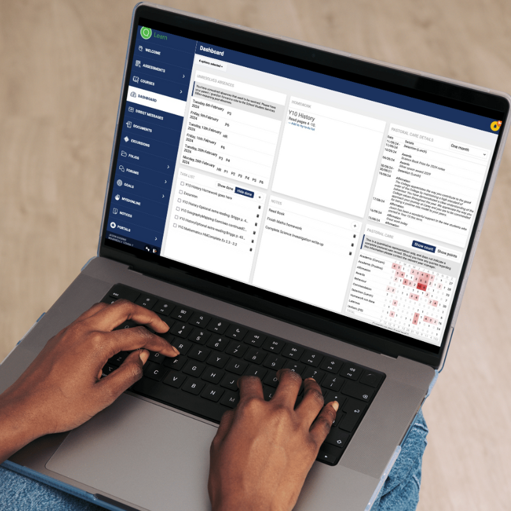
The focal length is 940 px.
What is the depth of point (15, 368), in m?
0.898
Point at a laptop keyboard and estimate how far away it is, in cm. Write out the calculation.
Location: (237, 359)
Endpoints: (103, 301), (370, 403)
Size in the image = sqrt((370 - 103)**2 + (403 - 301)**2) = 286 px
True size ~ 27.1 cm
Depth = focal length * true size / size in the image = 940 * 27.1 / 286 = 89.1 cm
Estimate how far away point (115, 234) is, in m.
0.970
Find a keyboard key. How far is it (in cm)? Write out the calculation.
Location: (352, 414)
Endpoints: (345, 430), (357, 401)
Size in the image = sqrt((357 - 345)**2 + (430 - 401)**2) = 31 px
True size ~ 2.8 cm
Depth = focal length * true size / size in the image = 940 * 2.8 / 31 = 84.9 cm
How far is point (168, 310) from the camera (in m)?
0.937
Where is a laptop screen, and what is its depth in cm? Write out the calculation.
Location: (298, 179)
Endpoints: (122, 118), (467, 239)
Size in the image = sqrt((467 - 122)**2 + (239 - 118)**2) = 366 px
True size ~ 34.6 cm
Depth = focal length * true size / size in the image = 940 * 34.6 / 366 = 88.9 cm
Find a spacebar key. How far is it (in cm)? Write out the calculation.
Location: (180, 399)
Endpoints: (135, 384), (222, 413)
Size in the image = sqrt((222 - 135)**2 + (413 - 384)**2) = 92 px
True size ~ 8.5 cm
Depth = focal length * true size / size in the image = 940 * 8.5 / 92 = 86.8 cm
